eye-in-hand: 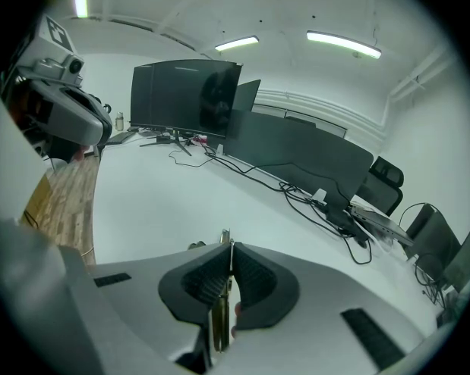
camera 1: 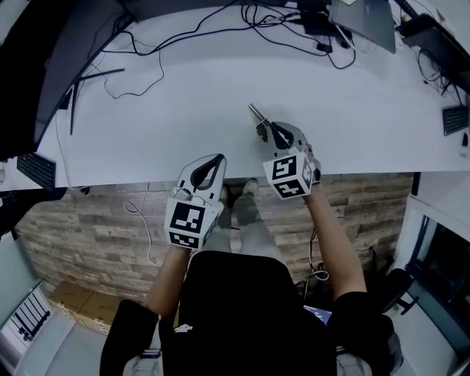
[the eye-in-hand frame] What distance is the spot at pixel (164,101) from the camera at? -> 17.7 in
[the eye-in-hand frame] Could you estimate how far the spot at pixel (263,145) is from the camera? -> 19.1 in
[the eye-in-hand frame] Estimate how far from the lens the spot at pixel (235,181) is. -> 15.9 in
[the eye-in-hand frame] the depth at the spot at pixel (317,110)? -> 87.6 in
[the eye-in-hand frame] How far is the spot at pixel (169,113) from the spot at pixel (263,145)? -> 19.7 in
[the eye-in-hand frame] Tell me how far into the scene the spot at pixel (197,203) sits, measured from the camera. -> 10.7 in
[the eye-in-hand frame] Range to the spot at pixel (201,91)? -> 16.6 in
